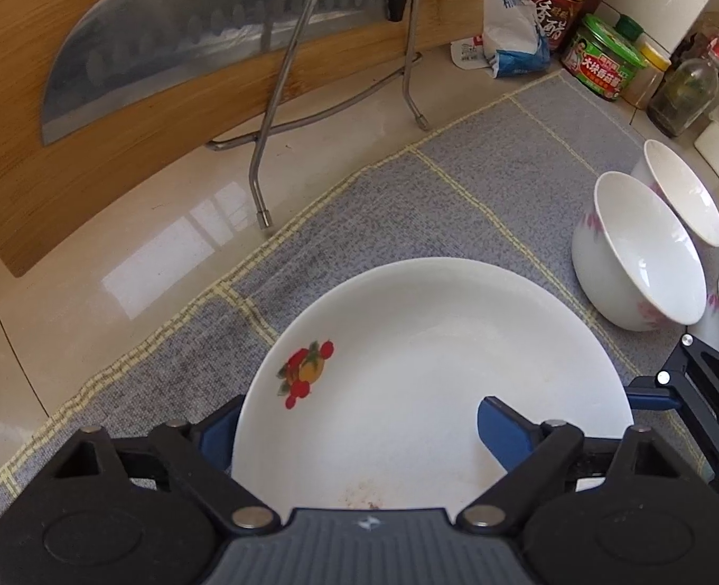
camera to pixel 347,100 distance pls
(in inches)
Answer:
10.2 inches
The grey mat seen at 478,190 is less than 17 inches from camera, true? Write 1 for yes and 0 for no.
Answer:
1
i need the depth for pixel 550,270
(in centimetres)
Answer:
22.9 centimetres
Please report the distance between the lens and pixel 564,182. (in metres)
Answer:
0.276 metres
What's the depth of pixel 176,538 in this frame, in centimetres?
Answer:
5.0 centimetres
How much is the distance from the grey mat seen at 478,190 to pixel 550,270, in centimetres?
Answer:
6.9 centimetres
